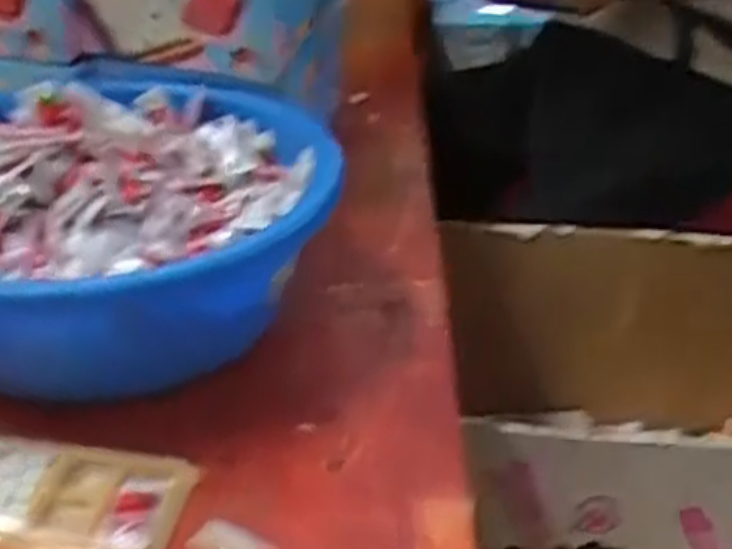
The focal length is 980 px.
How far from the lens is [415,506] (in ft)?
1.807

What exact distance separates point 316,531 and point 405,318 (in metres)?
0.198

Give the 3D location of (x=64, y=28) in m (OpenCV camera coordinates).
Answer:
(-0.235, -0.192, 0.759)

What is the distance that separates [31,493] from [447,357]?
0.279 metres

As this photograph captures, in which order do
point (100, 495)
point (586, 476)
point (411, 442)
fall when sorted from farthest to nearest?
point (586, 476)
point (411, 442)
point (100, 495)

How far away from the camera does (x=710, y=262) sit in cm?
107.5

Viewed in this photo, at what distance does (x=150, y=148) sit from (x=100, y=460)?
0.285m

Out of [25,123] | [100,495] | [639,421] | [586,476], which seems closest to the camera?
[100,495]

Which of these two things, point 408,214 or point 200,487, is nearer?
point 200,487

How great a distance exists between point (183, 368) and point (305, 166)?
16.9 centimetres

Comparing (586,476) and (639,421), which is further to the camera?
(639,421)

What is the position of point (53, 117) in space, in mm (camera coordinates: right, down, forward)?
(-232, -116, 721)

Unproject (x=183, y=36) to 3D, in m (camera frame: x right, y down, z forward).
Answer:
(-0.141, -0.184, 0.754)

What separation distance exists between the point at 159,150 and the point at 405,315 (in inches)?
9.10

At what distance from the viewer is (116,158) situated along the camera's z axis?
70.7cm

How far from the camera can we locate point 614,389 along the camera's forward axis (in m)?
1.168

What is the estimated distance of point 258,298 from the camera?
0.598 meters

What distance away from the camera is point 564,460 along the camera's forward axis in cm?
79.1

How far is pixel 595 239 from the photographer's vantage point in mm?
1058

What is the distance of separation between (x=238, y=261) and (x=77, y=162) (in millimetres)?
208

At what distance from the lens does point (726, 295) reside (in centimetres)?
109.4

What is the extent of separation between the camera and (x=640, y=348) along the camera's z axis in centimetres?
113.7

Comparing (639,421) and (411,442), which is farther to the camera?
(639,421)
